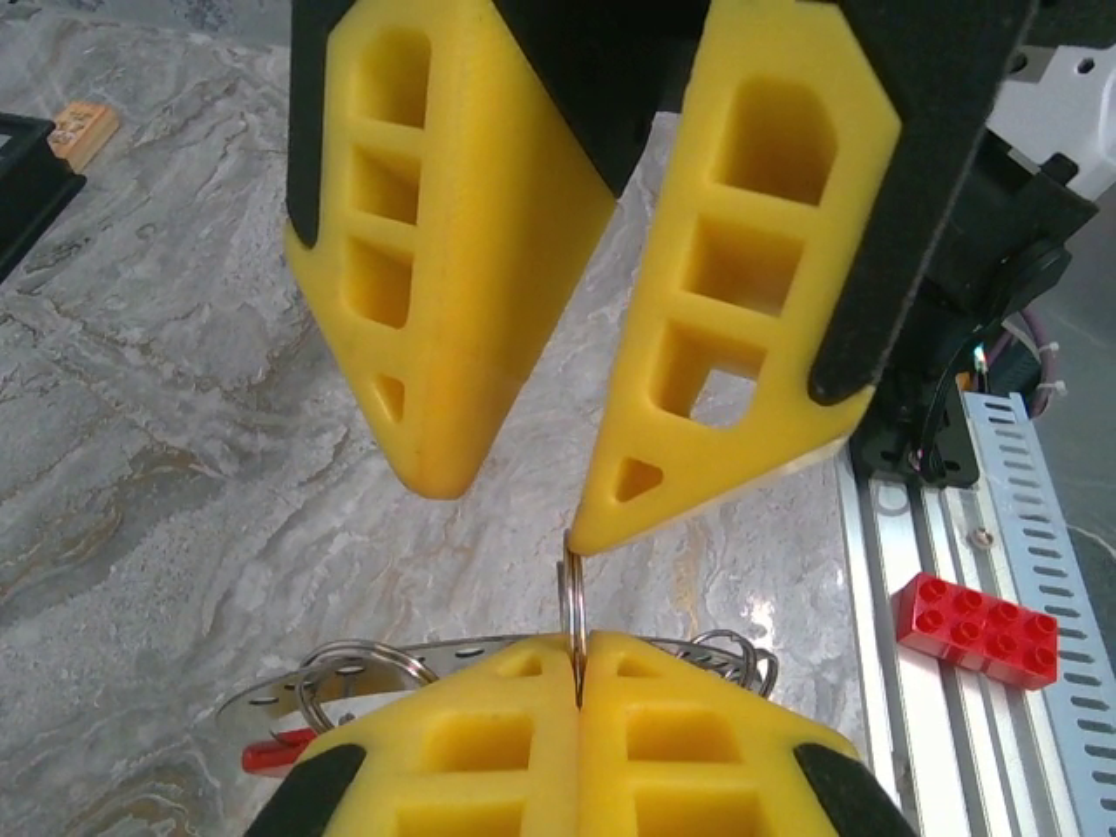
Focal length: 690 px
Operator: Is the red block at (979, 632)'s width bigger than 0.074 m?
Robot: No
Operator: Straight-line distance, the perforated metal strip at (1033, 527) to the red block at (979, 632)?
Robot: Roughly 0.097 m
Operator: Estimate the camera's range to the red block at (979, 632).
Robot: Roughly 0.316 m
